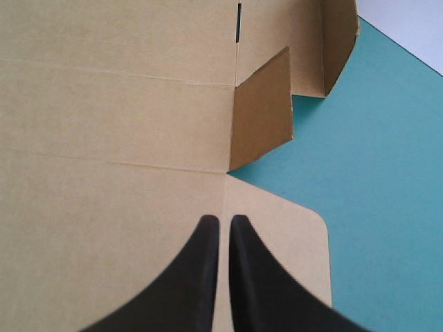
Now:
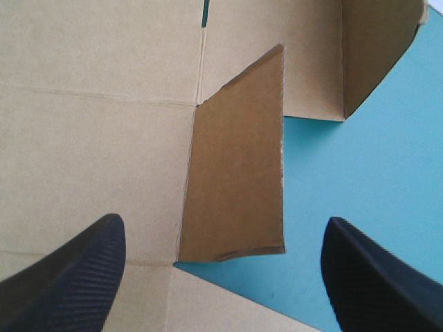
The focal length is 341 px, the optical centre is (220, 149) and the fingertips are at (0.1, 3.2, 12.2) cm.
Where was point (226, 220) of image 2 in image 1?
[260, 138]
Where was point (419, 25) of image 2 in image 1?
[356, 36]
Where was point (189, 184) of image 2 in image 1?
[233, 130]
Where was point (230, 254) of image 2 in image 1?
[263, 153]
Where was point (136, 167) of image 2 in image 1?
[201, 121]
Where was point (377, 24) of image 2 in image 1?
[340, 38]
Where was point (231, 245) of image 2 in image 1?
[263, 148]
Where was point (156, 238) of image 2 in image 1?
[216, 159]
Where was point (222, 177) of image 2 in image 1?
[256, 118]
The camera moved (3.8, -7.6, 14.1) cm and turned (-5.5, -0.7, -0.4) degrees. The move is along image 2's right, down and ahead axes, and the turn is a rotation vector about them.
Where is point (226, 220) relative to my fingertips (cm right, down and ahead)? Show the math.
Match in image 1: (260, 138)
Lens distortion: small
With the camera's turn undone = (260, 138) rotated by (5.5, 0.7, 0.4) degrees = (265, 105)
Disparity in y = 105 - 220 = -115 px
Pixels from centre = 105 - 149 = -44 px
Depth = (focal length * move down - pixels from centre * move ahead) / disparity = (341 * (-7.6) - (-44) * 14.1) / (-115) = (-2591.6 - (-620.4)) / (-115) = -1971.2 / (-115) = 17.1 cm
Right of the camera = (x - centre x) * depth / focal length = (226 - 220) * 17.1 / 341 = 0.3 cm
Down from the camera = (y - centre y) * depth / focal length = (220 - 149) * 17.1 / 341 = 3.6 cm
Offset = (right, down, depth) - fingertips = (0.3, 3.6, 17.1) - (0.1, 3.2, 12.2) = (0.2, 0.4, 4.9) cm
Would the fingertips close on that exact spot? no
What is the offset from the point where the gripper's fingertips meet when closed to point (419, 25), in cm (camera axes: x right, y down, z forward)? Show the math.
Match in image 1: (356, 36)
Lens distortion: small
With the camera's turn undone = (356, 36) rotated by (5.5, 0.7, 0.4) degrees = (367, -1)
Disparity in x = 367 - 419 = -52 px
Pixels from centre = 367 - 220 = 147 px
Depth = (focal length * move right - pixels from centre * move ahead) / disparity = (341 * 3.8 - 147 * 14.1) / (-52) = (1295.8 - 2072.7) / (-52) = -776.9 / (-52) = 14.9 cm
Right of the camera: about 8.6 cm
Down from the camera: about -5.3 cm
Offset = (right, down, depth) - fingertips = (8.6, -5.3, 14.9) - (0.1, 3.2, 12.2) = (8.5, -8.5, 2.7) cm
Would the fingertips close on that exact spot? no
